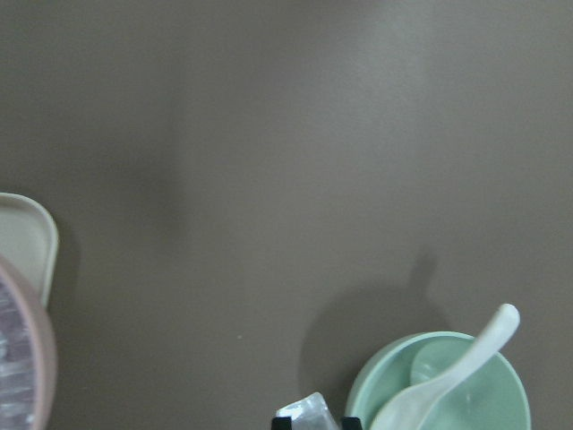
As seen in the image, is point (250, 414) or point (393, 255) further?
point (393, 255)

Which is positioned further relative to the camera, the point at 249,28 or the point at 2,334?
the point at 249,28

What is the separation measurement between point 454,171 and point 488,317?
0.127 metres

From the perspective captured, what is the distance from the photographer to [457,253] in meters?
0.352

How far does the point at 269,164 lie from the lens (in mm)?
332

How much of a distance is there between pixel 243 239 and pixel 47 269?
5.51 inches

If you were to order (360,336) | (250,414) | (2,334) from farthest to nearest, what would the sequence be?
(360,336), (250,414), (2,334)

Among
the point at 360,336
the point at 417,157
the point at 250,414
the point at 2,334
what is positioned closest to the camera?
the point at 2,334

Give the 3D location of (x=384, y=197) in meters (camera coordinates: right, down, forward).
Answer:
(0.081, -0.017, 0.346)

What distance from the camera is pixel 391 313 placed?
1.106ft

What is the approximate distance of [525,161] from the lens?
1.221ft

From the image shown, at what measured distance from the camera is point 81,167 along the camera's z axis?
0.307 metres

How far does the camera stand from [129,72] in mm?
319

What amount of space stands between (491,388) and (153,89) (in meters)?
0.337

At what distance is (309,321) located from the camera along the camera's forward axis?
0.325 metres

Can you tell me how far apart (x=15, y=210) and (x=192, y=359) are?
16.5 cm

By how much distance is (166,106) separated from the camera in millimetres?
322

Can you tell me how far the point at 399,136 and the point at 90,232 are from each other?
0.256m

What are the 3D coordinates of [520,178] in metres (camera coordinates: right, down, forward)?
(0.208, -0.034, 0.369)

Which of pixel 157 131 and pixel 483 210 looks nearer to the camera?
pixel 157 131

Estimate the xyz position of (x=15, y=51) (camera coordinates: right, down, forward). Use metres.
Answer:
(-0.201, -0.123, 0.306)

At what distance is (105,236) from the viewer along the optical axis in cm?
30.5

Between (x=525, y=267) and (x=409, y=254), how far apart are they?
0.108m
